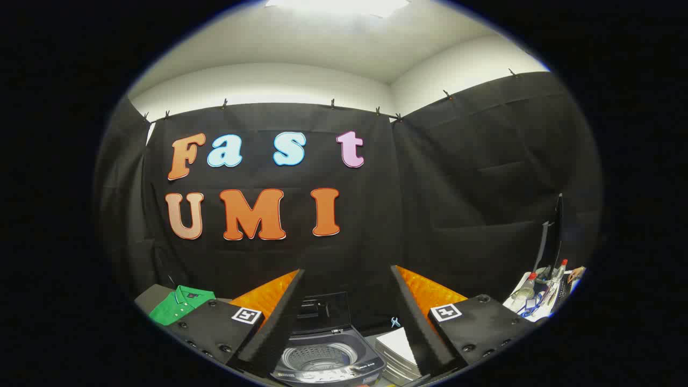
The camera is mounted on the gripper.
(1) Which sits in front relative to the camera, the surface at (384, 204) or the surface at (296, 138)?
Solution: surface at (296, 138)
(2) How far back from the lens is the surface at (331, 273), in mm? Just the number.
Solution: 993
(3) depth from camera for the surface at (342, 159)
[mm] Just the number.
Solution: 1127
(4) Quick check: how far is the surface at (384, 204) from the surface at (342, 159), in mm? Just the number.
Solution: 459
